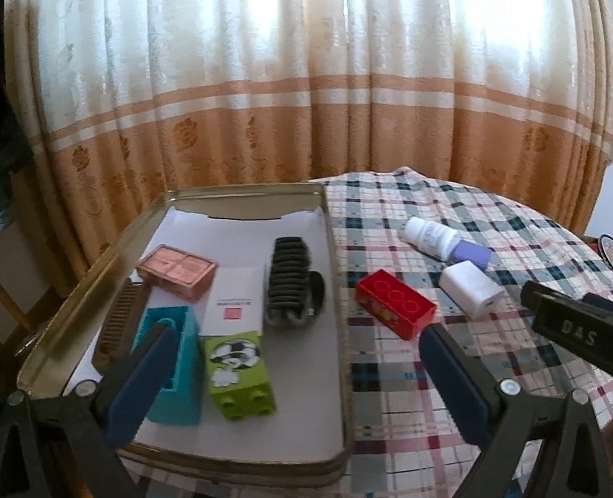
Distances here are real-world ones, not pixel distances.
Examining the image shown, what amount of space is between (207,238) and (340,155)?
430 millimetres

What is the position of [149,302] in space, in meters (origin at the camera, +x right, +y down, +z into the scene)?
(-0.137, 0.048, 0.227)

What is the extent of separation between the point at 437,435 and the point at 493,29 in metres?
0.83

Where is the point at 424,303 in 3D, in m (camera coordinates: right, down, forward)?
(0.093, 0.043, 0.214)

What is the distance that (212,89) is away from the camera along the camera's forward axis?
2.086ft

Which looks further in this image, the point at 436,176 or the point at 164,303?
the point at 436,176

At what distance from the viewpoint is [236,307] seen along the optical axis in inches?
7.52

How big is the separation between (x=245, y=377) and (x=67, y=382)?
0.15 metres

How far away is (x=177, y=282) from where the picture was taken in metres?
0.23

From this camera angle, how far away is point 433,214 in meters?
0.37

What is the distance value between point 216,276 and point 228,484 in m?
0.15

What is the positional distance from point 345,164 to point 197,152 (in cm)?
38.0

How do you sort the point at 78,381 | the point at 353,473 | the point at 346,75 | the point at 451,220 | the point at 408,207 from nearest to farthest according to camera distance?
the point at 353,473 < the point at 78,381 < the point at 451,220 < the point at 408,207 < the point at 346,75

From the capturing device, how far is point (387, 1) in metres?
0.42

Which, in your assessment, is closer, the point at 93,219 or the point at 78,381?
the point at 78,381

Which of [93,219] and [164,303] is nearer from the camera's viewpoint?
[164,303]

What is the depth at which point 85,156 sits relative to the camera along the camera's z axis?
2.231 ft

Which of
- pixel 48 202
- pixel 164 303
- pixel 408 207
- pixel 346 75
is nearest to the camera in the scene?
pixel 164 303

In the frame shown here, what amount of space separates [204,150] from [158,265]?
0.56 meters

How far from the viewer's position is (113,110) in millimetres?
596

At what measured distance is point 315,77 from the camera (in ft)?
1.83

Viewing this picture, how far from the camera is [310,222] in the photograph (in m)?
0.33

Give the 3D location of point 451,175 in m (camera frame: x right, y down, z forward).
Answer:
(0.360, -0.179, 0.644)
